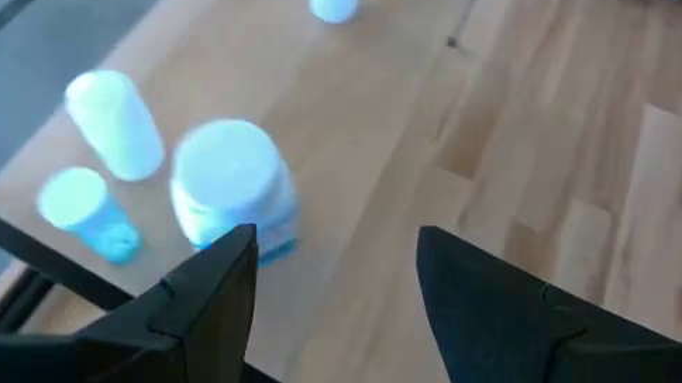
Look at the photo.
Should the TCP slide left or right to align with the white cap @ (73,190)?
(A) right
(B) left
B
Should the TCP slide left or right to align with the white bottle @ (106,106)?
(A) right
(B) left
B
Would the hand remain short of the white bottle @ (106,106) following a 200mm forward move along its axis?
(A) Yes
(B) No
B
